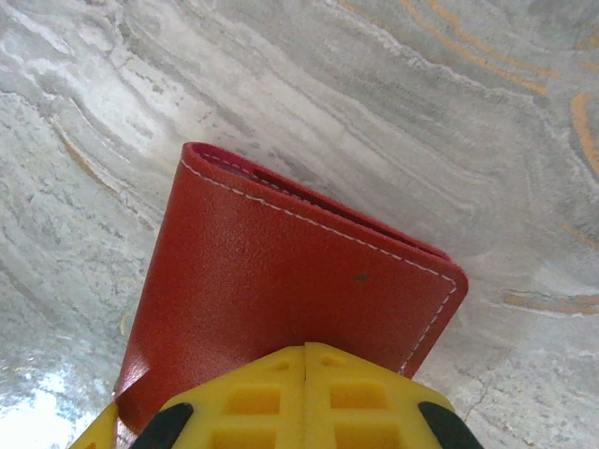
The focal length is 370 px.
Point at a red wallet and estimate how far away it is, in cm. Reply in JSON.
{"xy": [265, 266], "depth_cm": 8.7}
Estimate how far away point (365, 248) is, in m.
0.083
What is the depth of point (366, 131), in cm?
9.0
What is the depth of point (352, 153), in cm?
9.2
